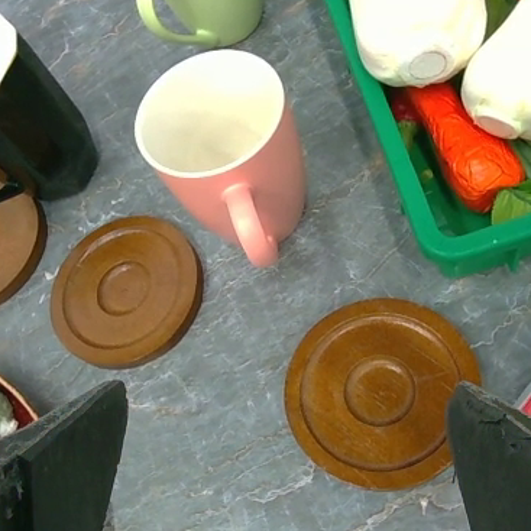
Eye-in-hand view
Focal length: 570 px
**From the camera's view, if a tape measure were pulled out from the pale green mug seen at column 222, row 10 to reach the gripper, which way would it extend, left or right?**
right

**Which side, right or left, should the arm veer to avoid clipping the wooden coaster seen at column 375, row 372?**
left

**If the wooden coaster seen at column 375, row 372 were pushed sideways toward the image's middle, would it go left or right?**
left

